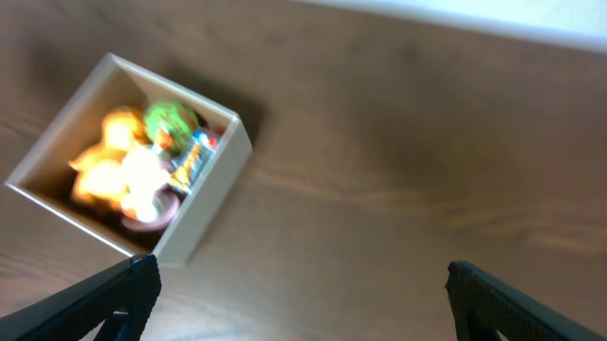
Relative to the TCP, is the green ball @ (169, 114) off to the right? Nope.
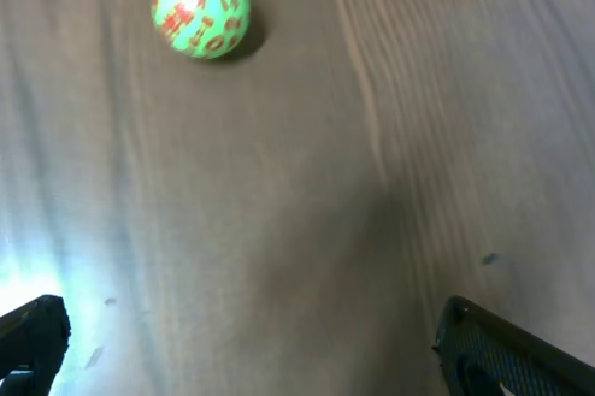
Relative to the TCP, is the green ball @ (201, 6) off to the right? Nope.
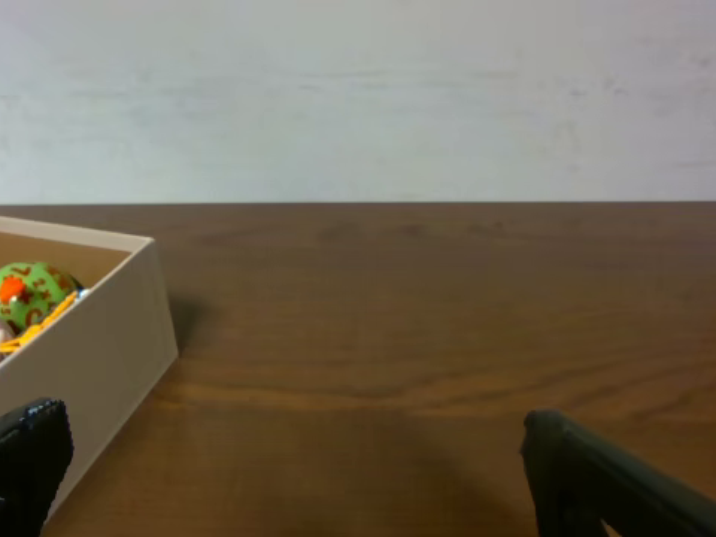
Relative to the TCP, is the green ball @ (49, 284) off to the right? Nope.
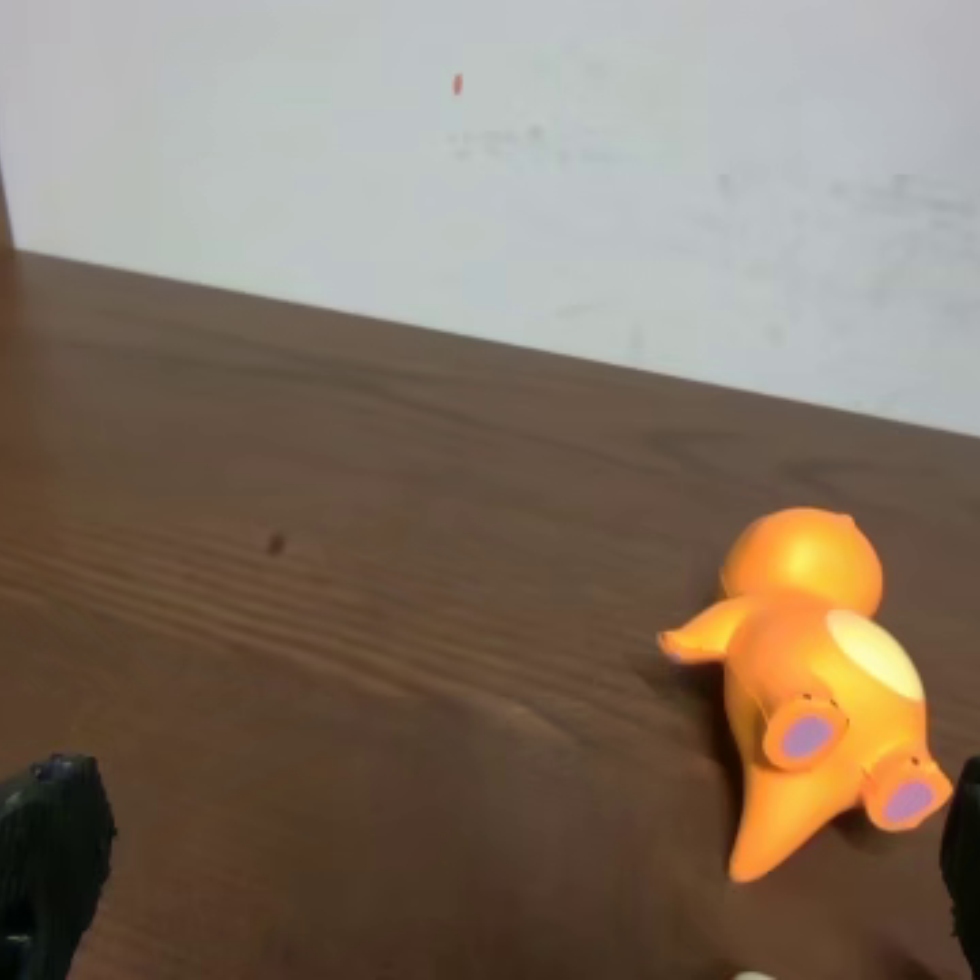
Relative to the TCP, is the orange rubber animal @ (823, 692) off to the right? Yep.
